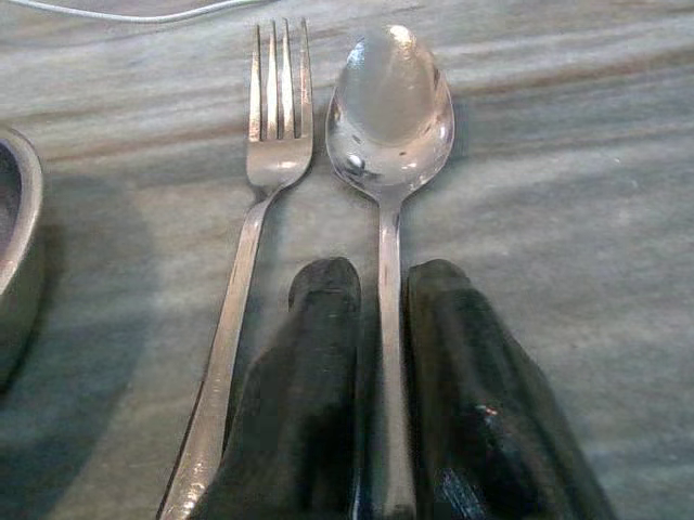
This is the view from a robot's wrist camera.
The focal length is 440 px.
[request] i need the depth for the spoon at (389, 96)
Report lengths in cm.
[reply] 12.9 cm, roughly.
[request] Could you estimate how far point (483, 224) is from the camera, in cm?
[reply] Close to 11.4 cm.
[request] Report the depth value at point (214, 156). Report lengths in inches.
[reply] Somewhere near 5.5 in.
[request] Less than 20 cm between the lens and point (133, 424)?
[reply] Yes
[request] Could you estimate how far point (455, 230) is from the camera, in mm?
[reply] It's about 114 mm away.
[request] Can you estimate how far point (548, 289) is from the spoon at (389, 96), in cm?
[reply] I'd say 7.0 cm.
